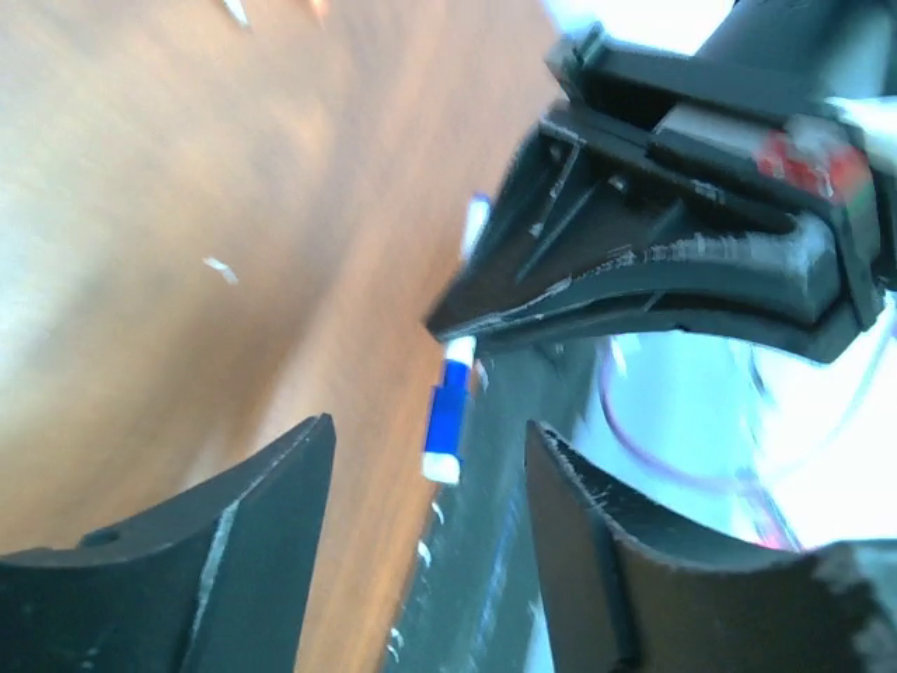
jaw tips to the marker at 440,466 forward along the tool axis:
0.6 centimetres.
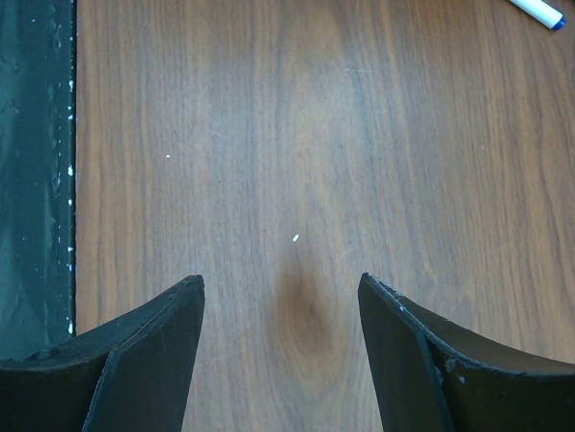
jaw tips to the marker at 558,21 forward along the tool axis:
20.8 centimetres.
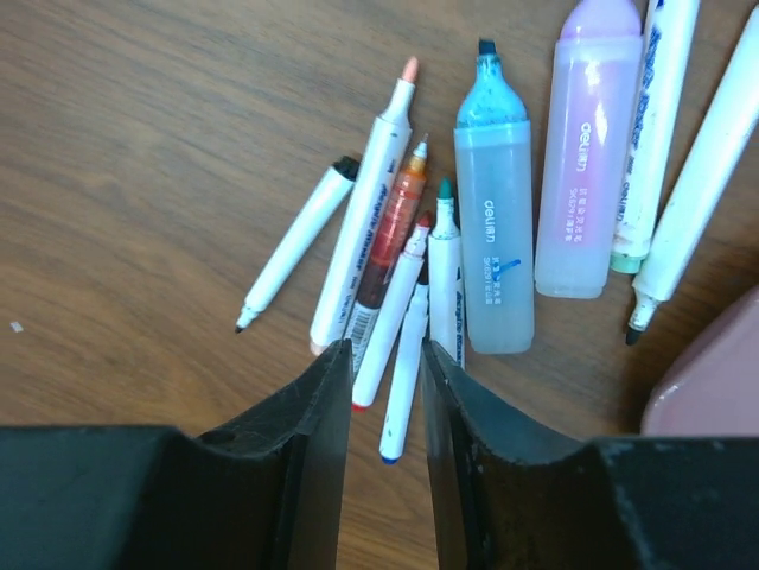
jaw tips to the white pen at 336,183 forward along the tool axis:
5.2 centimetres.
